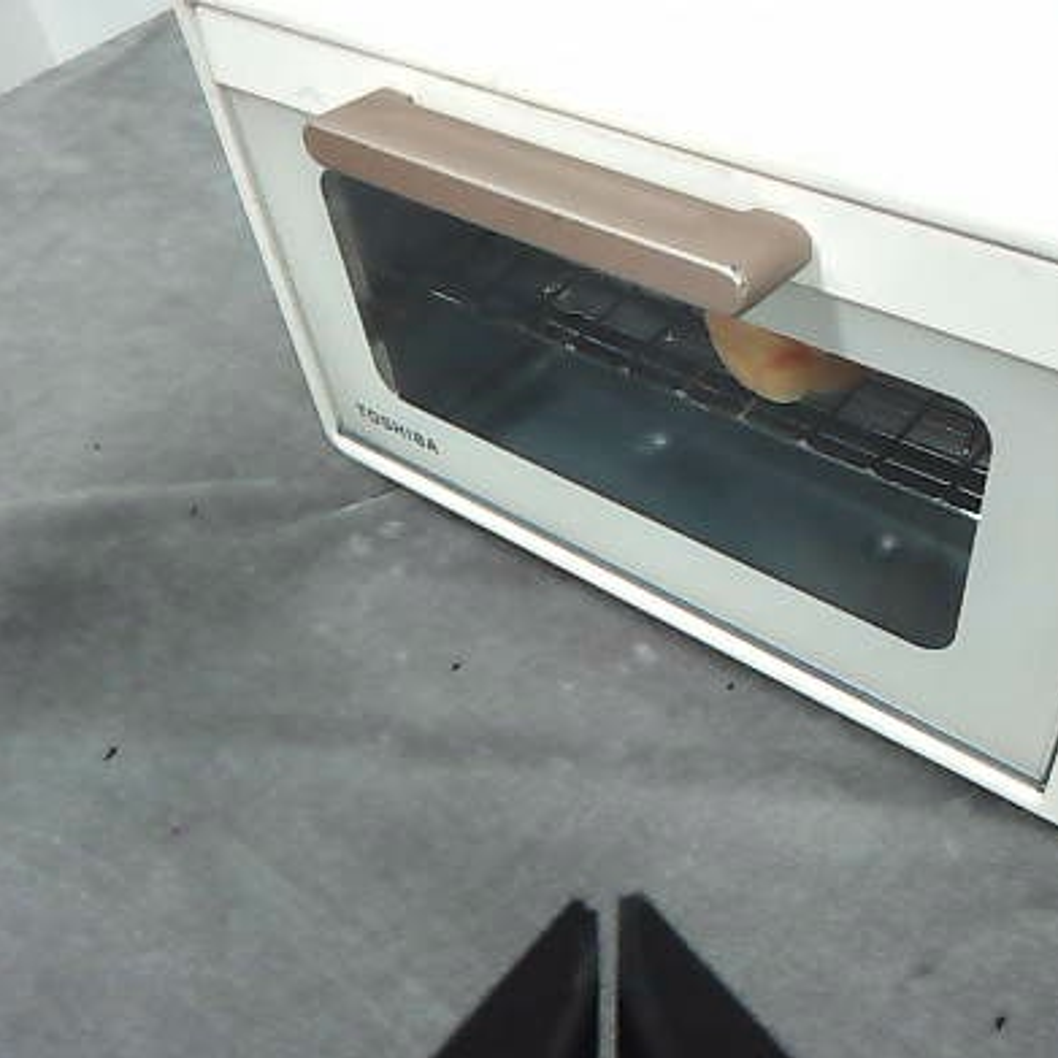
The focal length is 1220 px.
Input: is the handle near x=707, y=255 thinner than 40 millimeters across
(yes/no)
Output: Yes.
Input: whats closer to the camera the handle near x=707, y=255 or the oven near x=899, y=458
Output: The handle.
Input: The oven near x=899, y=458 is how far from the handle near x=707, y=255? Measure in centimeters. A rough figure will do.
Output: 17 centimeters.
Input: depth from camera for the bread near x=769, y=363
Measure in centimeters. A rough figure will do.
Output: 36 centimeters.
